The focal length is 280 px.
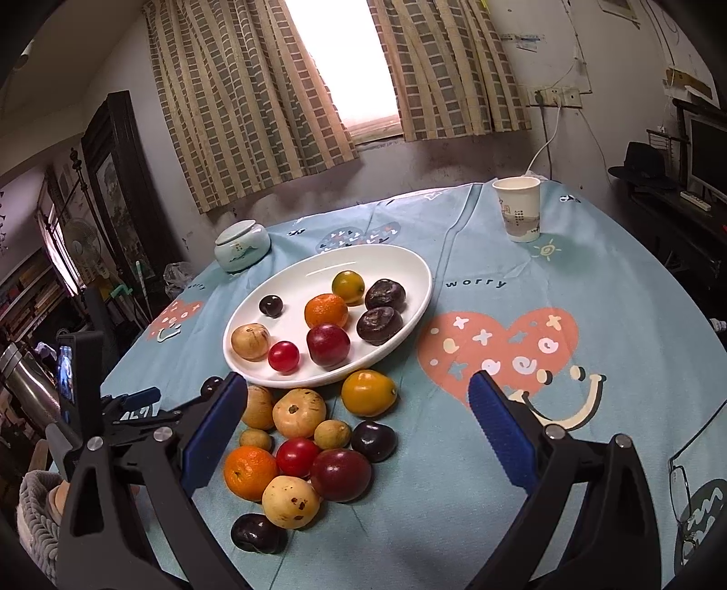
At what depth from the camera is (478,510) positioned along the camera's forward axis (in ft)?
0.402

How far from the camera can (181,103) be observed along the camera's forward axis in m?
0.919

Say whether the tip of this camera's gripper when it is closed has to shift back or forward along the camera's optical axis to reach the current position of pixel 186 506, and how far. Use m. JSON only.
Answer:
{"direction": "back", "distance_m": 0.090}

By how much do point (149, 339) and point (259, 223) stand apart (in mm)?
984

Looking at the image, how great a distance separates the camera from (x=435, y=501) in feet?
0.454

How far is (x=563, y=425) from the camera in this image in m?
0.143

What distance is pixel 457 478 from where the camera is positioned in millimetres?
147

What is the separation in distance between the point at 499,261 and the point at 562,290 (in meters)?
0.100

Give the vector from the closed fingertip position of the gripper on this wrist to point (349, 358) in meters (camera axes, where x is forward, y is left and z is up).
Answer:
(0.137, 0.011, -0.023)

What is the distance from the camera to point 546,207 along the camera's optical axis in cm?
39.0

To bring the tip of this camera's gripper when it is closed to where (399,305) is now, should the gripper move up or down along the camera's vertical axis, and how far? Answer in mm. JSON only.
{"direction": "up", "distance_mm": 27}

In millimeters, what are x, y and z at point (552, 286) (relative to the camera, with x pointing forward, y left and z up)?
(253, -210, 11)

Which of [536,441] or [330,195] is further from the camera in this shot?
[330,195]

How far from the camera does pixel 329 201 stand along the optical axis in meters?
1.183

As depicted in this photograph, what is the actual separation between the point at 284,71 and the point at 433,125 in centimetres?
60.3

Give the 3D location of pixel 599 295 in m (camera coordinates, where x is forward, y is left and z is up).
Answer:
(0.210, -0.248, 0.001)

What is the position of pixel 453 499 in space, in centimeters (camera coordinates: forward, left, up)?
(13.5, -5.9, -12.9)

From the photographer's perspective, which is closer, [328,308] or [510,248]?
[328,308]

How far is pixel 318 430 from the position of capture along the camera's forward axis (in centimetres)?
19.2

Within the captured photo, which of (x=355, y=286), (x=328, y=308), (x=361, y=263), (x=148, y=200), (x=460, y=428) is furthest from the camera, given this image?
(x=148, y=200)

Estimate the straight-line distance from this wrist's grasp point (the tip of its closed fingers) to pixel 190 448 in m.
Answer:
0.085

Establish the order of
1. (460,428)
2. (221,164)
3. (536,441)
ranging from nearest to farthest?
(536,441), (460,428), (221,164)

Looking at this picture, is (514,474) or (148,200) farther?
(148,200)

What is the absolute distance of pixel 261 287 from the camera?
1.303ft

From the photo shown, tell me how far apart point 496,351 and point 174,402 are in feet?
1.223

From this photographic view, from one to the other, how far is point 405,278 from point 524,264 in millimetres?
154

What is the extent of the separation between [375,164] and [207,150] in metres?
0.776
